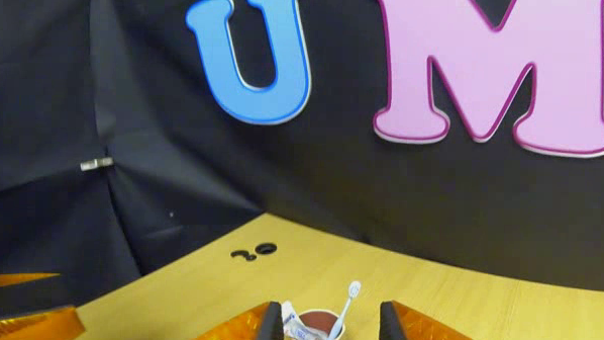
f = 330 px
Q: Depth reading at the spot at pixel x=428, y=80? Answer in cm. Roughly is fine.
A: 43
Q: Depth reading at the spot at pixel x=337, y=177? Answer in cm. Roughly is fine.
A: 62
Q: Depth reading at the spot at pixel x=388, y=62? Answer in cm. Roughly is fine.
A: 46
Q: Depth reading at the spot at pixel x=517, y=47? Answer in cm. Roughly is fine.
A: 33
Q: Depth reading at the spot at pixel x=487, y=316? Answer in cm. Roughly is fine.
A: 44
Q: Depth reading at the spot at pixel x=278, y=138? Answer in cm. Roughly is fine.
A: 63
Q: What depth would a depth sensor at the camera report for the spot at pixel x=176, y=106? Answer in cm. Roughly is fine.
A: 73
